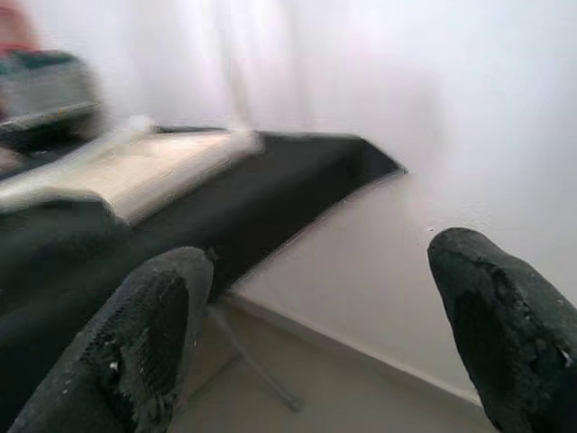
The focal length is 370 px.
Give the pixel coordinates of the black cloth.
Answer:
(279,179)

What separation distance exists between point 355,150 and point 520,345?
0.587 m

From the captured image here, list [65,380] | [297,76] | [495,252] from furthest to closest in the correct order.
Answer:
[297,76]
[495,252]
[65,380]

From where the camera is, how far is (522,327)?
2.48 inches

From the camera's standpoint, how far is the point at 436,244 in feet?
0.305

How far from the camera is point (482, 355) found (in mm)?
74

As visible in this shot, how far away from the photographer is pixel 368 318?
2.829ft

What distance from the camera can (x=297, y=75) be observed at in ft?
2.272

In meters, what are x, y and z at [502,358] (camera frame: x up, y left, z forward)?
(-0.027, -0.040, 0.068)

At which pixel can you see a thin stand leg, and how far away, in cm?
(268,379), 92.5 cm

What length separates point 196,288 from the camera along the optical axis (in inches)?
3.37

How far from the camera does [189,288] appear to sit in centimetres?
8.2

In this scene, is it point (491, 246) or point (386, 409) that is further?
point (386, 409)

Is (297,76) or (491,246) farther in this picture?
(297,76)

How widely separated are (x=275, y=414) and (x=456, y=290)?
88.6cm

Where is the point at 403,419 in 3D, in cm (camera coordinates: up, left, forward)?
(-46.2, -25.7, 81.3)

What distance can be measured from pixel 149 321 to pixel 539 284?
7.3 centimetres

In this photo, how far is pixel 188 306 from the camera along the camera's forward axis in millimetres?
81
